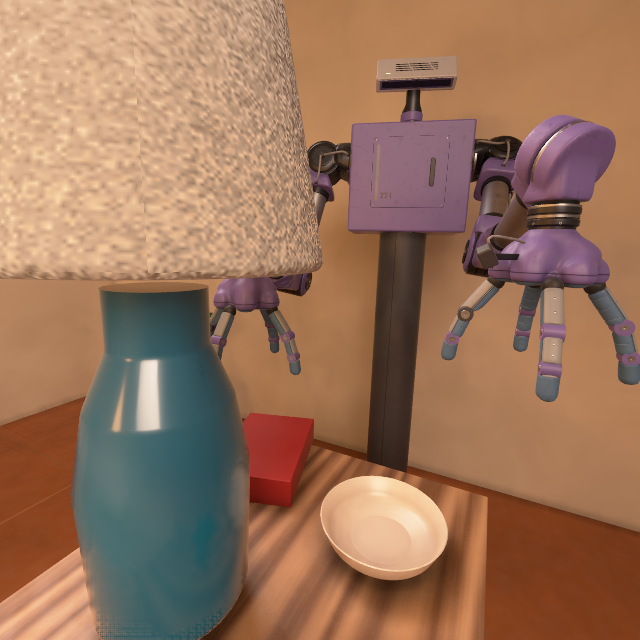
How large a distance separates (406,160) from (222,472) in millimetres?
948

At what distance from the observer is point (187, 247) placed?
203 millimetres

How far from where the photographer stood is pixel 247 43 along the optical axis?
0.231 metres

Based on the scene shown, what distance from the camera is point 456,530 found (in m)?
0.536

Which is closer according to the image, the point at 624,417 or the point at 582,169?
the point at 582,169

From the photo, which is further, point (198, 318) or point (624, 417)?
point (624, 417)

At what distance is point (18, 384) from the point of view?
2076 millimetres

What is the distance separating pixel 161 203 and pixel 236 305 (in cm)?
44.9

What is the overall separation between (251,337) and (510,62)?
1.719m

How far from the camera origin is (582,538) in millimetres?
1319

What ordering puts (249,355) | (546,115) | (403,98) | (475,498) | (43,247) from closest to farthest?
1. (43,247)
2. (475,498)
3. (546,115)
4. (403,98)
5. (249,355)

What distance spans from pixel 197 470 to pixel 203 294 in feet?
0.546

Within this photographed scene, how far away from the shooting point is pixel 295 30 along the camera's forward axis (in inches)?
64.14

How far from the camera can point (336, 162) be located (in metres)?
1.033

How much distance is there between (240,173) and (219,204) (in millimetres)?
27

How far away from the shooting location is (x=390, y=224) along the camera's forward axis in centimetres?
102.7

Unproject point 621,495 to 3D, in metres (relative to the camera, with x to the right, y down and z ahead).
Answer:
(1.187, 0.691, 1.361)

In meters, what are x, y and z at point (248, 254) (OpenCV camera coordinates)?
(-0.047, -0.043, 0.226)

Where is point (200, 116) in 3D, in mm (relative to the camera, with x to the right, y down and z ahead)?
(-72, -122, 207)

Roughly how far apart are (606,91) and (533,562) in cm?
165.0

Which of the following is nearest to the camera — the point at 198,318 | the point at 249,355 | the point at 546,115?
the point at 198,318

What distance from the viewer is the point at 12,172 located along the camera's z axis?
0.178 m

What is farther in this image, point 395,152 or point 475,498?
point 395,152
